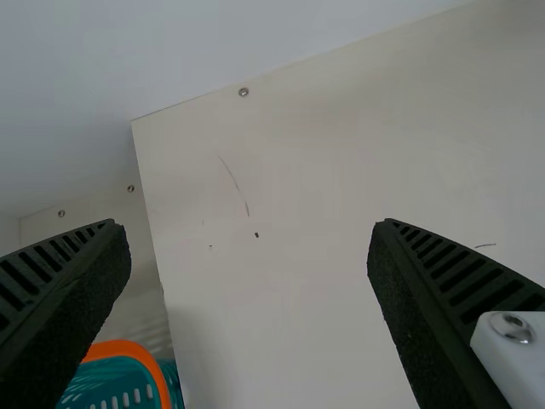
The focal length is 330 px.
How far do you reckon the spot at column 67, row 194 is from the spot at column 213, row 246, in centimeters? Roughly 36.5 centimeters
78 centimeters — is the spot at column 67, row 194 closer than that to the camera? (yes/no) Yes
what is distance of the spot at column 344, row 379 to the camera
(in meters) Roughly 0.342 meters
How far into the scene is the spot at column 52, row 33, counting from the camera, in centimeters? Roughly 33.2 centimeters
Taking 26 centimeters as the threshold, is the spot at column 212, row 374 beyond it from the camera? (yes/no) Yes
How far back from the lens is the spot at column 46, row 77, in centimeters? Roughly 37.3 centimeters
